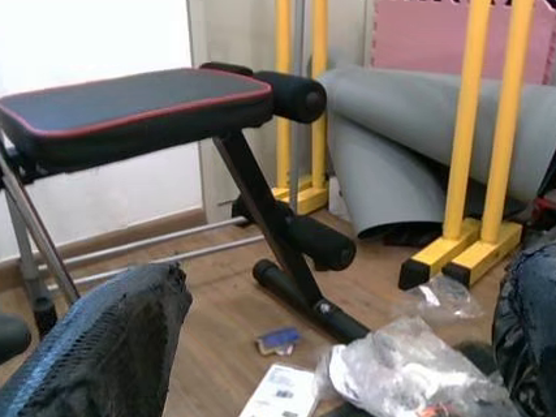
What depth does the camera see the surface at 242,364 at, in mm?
919 millimeters
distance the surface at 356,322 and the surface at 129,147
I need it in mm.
544 millimeters
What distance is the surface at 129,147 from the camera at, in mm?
577 millimeters
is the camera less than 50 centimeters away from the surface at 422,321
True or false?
false
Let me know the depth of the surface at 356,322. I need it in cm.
94.4 centimeters
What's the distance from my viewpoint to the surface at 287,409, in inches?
31.5 inches
